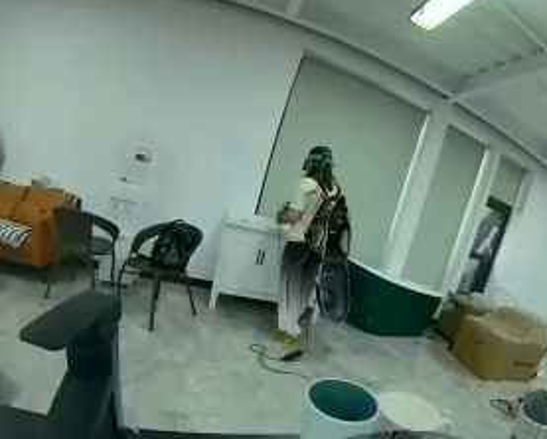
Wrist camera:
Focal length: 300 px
What's farther from the viewpoint: point x=176, y=178 or point x=311, y=176? Tell me briefly.
Probably point x=176, y=178.
Which is the far one, point x=390, y=248 or point x=137, y=382? Tell me briefly.
Point x=390, y=248.
From where the camera stands, is point x=281, y=410 or point x=374, y=212 closer? Tell me briefly.
It's point x=281, y=410.
Between point x=374, y=212 and point x=311, y=176, what's the distance? Tell me briefly.
Straight line: 4.8 feet.
distance camera point x=443, y=396
Tell me briefly.
Approximately 5.3 feet.
Next, the distance between point x=281, y=410 and point x=137, y=382. Tell me briefly.
Just about 2.6 feet.
dist point x=443, y=396 to point x=176, y=178? Tell me briefly.
About 9.7 feet, straight-line.
